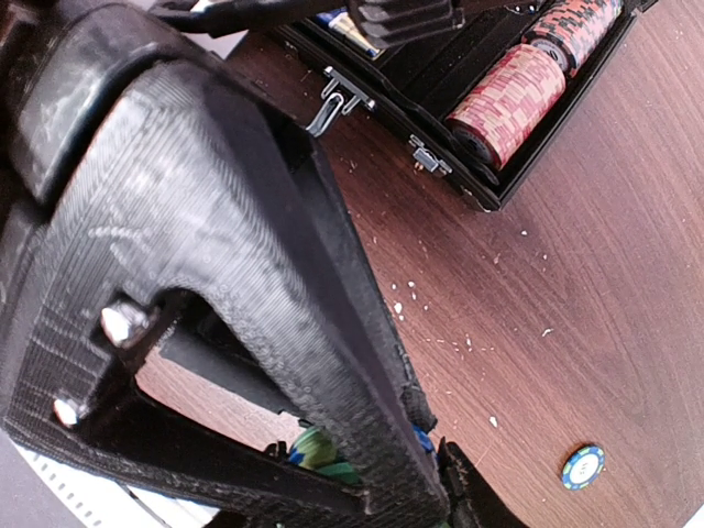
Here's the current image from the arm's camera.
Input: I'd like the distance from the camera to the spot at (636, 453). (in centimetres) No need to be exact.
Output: 23 centimetres
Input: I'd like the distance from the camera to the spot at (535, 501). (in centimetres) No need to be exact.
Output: 23 centimetres
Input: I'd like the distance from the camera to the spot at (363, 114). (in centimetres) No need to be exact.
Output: 21 centimetres
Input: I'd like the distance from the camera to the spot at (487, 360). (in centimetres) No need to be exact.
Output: 22 centimetres
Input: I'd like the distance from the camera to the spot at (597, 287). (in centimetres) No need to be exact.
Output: 22 centimetres
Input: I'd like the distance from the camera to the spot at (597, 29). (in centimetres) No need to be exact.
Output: 17 centimetres
